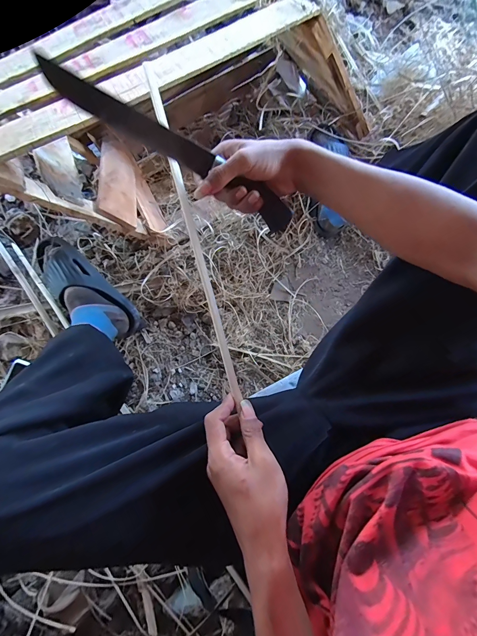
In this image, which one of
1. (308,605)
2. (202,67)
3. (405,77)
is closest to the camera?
(308,605)

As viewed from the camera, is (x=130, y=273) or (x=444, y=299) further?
(x=130, y=273)

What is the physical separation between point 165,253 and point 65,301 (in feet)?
0.799

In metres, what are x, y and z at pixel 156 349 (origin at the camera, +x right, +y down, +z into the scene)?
(-0.187, 0.072, 0.698)

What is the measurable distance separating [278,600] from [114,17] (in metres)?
0.911

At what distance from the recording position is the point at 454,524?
281 millimetres

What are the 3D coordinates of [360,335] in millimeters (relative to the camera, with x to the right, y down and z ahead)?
(154, 23, 387)

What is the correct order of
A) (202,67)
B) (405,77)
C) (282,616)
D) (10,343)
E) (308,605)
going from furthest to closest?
1. (405,77)
2. (10,343)
3. (202,67)
4. (308,605)
5. (282,616)

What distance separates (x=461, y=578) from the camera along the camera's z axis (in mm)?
210

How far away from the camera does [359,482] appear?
0.980 feet

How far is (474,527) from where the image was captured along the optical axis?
0.256 meters

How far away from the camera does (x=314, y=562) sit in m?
0.302

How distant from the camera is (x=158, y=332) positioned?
2.335ft

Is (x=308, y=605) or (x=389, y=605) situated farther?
(x=308, y=605)

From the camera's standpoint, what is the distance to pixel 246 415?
319mm

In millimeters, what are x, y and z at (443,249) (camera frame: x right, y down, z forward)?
(203, -68, 303)

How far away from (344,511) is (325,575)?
0.064 m

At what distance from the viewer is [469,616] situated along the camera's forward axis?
188mm

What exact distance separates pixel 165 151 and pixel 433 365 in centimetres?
40.0

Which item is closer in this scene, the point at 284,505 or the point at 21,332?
the point at 284,505

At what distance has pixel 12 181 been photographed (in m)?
0.474

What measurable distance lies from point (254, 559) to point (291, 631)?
0.190 feet

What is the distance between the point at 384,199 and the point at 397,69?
81.7 cm
